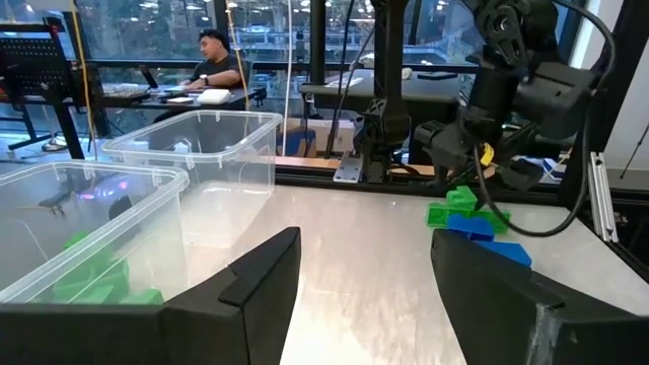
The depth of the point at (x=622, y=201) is 59.6 centimeters.
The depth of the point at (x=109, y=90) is 211.2 centimeters.
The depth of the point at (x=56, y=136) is 337.7 centimeters.
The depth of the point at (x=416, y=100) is 89.2 centimeters.
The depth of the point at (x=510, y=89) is 39.4 centimeters.
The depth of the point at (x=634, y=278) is 42.2 centimeters.
